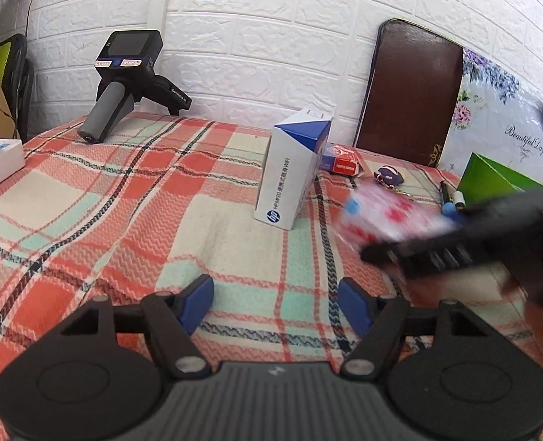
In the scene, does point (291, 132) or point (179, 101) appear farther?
point (179, 101)

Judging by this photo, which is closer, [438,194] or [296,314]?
[296,314]

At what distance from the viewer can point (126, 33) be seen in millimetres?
310

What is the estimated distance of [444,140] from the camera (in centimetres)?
45.5

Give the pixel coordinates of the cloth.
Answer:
(128, 206)

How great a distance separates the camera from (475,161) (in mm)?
317

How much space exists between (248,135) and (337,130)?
17.5cm

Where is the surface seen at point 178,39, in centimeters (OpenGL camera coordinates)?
(-16.0, 30.8, -40.3)

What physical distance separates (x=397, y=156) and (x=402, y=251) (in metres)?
0.381

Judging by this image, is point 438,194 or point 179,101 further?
point 179,101

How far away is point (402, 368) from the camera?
5.5cm

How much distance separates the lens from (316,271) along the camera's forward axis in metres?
0.186

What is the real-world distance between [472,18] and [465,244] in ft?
1.755

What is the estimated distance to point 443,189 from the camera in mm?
337

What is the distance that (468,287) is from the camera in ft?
0.623

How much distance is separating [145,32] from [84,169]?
22.1 cm

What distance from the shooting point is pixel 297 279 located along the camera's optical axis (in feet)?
0.580

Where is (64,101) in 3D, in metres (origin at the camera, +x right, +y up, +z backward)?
(-0.433, 0.246, -0.445)
